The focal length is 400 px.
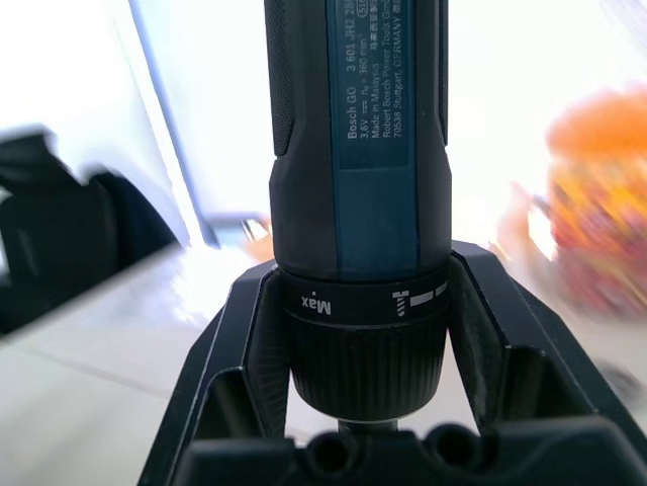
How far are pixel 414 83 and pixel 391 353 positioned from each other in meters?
0.050

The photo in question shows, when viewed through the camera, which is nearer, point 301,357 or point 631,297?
point 301,357

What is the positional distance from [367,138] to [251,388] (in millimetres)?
45

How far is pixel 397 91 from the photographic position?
66 mm

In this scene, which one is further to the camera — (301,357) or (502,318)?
(301,357)

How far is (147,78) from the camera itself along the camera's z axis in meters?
1.032

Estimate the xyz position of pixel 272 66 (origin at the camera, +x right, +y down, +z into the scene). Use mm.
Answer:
(-10, -32, 73)

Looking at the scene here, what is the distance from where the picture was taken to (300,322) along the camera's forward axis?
0.081m

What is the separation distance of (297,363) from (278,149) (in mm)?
45

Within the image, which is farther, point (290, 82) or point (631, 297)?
point (631, 297)

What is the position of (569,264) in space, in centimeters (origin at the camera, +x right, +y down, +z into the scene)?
(27.3, 2.6, 44.0)

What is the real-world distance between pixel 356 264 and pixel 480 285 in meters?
0.022

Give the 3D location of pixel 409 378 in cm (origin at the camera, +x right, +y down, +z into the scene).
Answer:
(1.7, 2.8, 8.2)

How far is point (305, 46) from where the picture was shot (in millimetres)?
66

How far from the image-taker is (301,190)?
73 millimetres

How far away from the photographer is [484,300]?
6.6 cm

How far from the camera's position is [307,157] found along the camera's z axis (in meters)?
0.071

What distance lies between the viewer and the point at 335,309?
2.98 inches

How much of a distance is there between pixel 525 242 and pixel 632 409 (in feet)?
0.718

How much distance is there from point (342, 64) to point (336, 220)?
2.6 cm

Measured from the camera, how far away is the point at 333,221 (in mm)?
72

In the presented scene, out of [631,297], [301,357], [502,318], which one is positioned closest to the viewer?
[502,318]

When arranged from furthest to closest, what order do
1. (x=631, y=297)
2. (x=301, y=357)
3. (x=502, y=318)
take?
(x=631, y=297)
(x=301, y=357)
(x=502, y=318)
